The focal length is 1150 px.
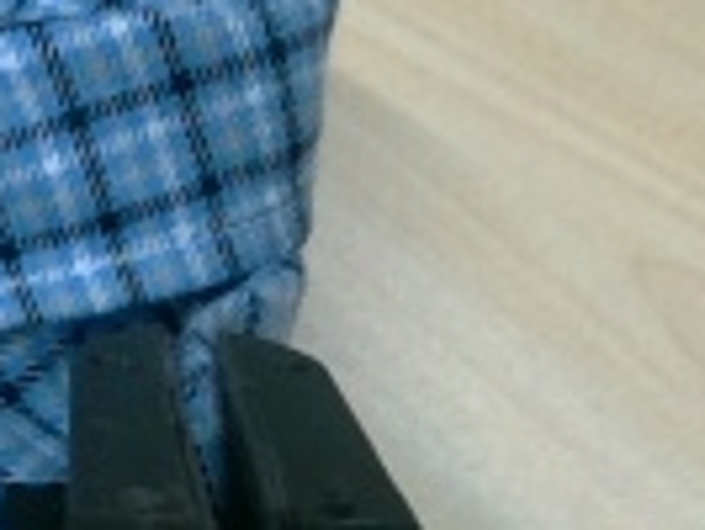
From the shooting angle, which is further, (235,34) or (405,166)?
(405,166)

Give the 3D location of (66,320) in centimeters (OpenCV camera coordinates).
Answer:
(-3.0, 0.6, 11.9)

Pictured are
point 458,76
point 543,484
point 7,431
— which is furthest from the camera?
point 458,76

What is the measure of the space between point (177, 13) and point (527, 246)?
0.222 feet

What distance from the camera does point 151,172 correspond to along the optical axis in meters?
0.117

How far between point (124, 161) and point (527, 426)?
6.7 centimetres

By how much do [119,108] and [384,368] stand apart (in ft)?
0.184

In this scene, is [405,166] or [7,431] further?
[405,166]

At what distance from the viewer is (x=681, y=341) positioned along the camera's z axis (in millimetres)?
163

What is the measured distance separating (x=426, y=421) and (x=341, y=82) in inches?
1.99

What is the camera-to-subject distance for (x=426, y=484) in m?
0.149

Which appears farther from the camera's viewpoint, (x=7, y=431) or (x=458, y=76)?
(x=458, y=76)

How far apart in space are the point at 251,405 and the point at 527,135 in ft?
0.289

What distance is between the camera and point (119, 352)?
4.20 inches

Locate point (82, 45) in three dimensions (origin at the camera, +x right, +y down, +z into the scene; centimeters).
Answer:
(-2.6, -2.2, 11.1)

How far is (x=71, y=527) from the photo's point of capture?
75 mm

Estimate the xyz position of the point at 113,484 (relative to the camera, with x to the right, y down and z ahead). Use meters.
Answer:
(-0.017, 0.016, 0.080)

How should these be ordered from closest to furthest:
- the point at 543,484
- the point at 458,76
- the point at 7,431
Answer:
the point at 7,431 < the point at 543,484 < the point at 458,76

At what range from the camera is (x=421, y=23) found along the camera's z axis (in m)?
0.177

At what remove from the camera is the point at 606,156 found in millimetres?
173

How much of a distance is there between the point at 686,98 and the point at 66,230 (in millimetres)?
100

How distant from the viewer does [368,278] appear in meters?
0.159

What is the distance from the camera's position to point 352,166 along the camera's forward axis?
165 mm
